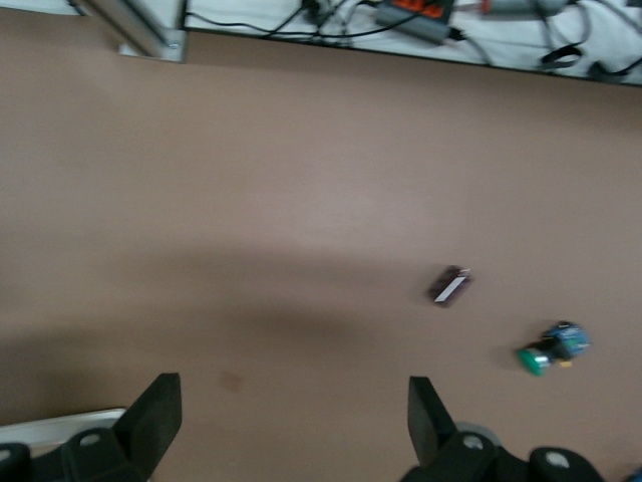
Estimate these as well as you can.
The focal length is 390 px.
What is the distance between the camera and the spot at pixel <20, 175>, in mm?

524 mm

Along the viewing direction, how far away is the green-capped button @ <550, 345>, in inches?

19.1 in

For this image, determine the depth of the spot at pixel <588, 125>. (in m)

0.493 m

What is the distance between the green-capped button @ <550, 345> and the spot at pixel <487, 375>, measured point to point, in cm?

8.7 cm

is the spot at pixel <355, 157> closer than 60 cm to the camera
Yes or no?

Yes

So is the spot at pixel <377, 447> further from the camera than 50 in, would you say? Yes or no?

No

